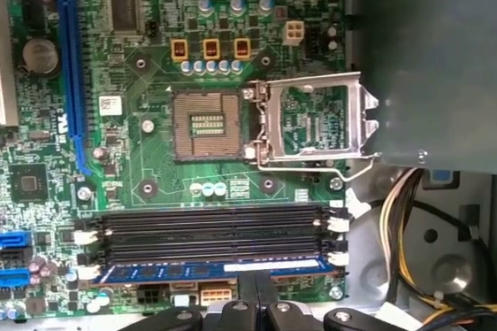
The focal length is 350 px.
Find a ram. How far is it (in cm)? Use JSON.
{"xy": [210, 269], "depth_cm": 20.4}
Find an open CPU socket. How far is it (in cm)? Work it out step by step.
Location: (206, 125)
Edges: (205, 92), (207, 160)
Apparent size = sqrt((207 - 205)^2 + (160 - 92)^2) = 68 px
True size: about 4.1 cm
Depth = focal length * true size / apparent size = 350 * 4.1 / 68 = 21.1 cm
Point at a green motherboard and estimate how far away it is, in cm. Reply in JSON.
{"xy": [156, 165], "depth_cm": 21.6}
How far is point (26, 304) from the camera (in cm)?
21.8
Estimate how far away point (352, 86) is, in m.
0.194
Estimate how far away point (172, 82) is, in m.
0.211
